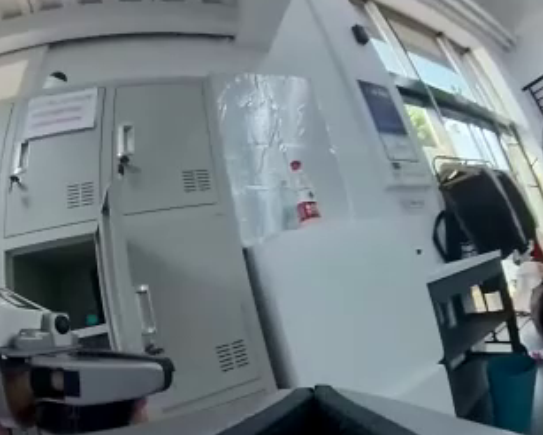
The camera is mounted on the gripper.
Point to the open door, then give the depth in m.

<172, 310>, 0.57 meters

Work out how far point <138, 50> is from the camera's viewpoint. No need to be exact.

Roughly 1.34 meters.

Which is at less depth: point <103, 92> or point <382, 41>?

It looks like point <103, 92> is nearer.

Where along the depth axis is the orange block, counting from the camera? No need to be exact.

The camera can't see the orange block from here.

